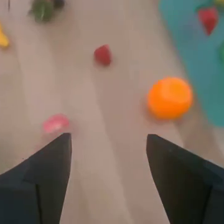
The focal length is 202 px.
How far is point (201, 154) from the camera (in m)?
0.261
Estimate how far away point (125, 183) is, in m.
0.241
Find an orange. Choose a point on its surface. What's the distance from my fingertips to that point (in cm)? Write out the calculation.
Where the fingertips would meet: pixel (112, 145), depth ≈ 10.9 cm
Orange: pixel (170, 97), depth ≈ 23.9 cm
Forward = object depth - fingertip depth = 23.9 - 10.9 = 13.0 cm
Right of the fingertips ≈ 8.1 cm
Down from the fingertips ≈ -3.5 cm
Total distance = √(forward² + right² + down²) = √(13.0² + 8.1² + (-3.5)²) = 15.7 cm
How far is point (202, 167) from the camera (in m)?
0.068
